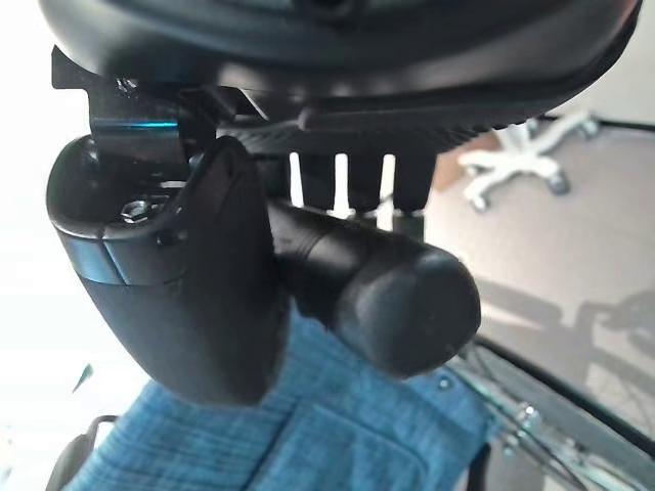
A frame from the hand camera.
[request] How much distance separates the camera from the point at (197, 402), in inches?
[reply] approx. 3.0 in
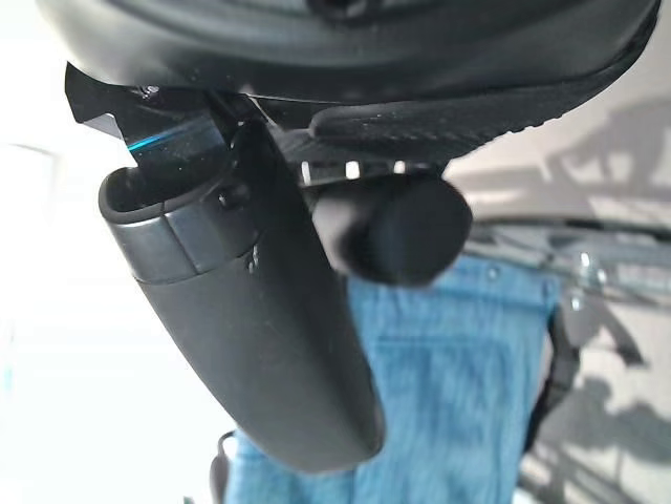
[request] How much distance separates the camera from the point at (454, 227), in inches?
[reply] approx. 3.5 in
